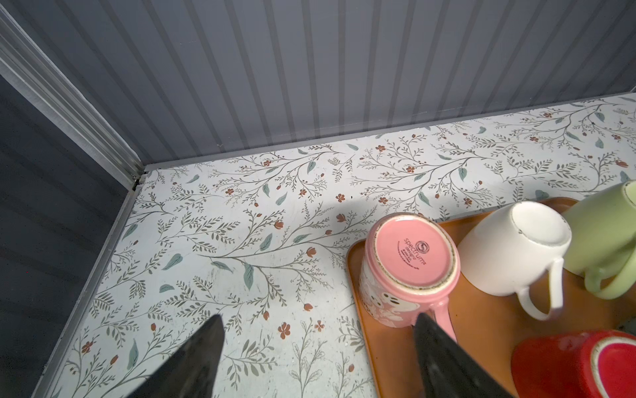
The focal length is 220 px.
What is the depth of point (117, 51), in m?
0.364
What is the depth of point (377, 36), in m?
0.384
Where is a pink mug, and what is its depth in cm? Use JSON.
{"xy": [409, 275], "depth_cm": 19.8}
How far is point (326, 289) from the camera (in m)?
0.311
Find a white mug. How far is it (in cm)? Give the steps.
Position in the image: (515, 245)
Endpoints: (500, 296), (546, 206)
Apparent span = sqrt((546 - 500)^2 + (296 - 206)^2) = 101 px
Actual span: about 11.4 cm
Depth = focal length * actual span / apparent span = 220 * 11.4 / 101 = 24.8 cm
